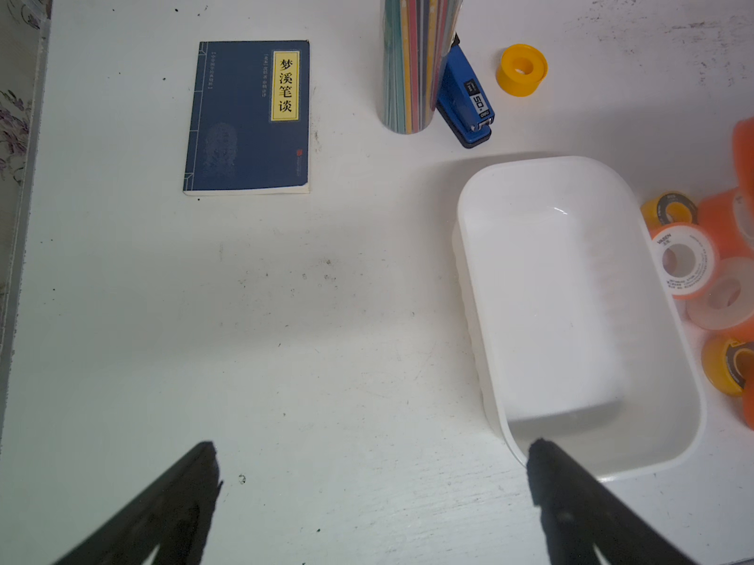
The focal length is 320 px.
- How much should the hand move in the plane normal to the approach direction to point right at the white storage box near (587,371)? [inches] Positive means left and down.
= -7.7, 4.9
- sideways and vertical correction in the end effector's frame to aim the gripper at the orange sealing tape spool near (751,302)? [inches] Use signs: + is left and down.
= -12.4, 2.0
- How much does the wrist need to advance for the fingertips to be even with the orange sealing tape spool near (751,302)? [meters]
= 0.171
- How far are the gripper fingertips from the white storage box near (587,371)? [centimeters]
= 28.7
